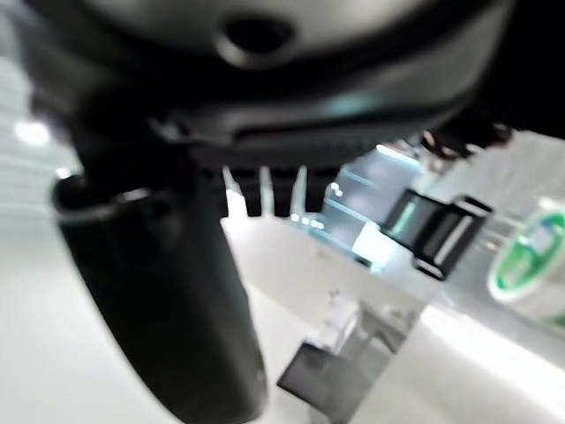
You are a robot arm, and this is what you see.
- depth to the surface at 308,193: 5in.
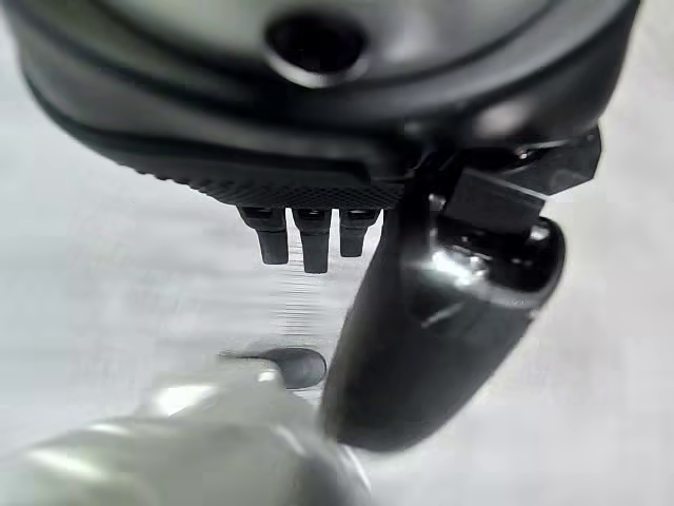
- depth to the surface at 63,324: 20in.
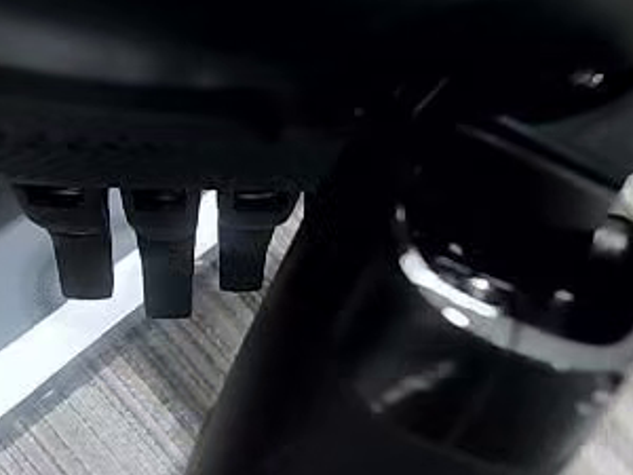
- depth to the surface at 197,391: 22in.
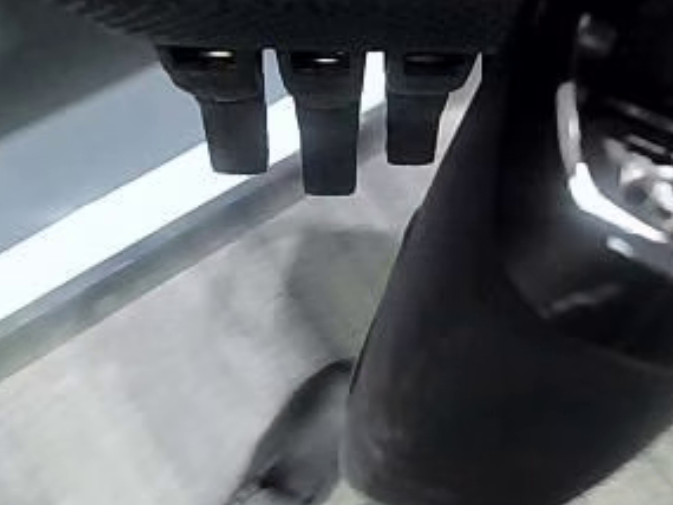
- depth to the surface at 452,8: 3in.
